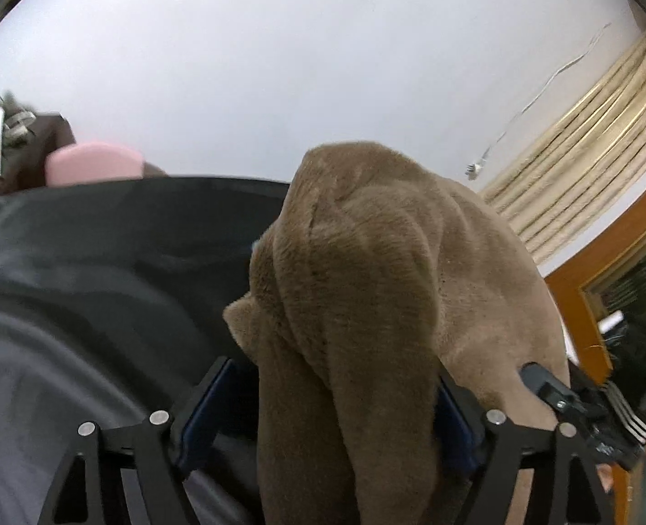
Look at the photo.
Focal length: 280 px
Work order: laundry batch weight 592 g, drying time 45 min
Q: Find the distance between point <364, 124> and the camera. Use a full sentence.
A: Point <364, 124> lies at roughly 743 mm from the camera.
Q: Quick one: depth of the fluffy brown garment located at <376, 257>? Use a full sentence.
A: In this image, the depth of the fluffy brown garment located at <376, 257> is roughly 85 mm.
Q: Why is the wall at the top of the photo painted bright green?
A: It isn't green; the wall is white or pale grey.
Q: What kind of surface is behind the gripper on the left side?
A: There is a surface covered in smooth, dark, slightly shiny material.
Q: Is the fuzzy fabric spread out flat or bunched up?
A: It is bunched up and hanging in loose folds.
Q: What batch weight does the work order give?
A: 592 g
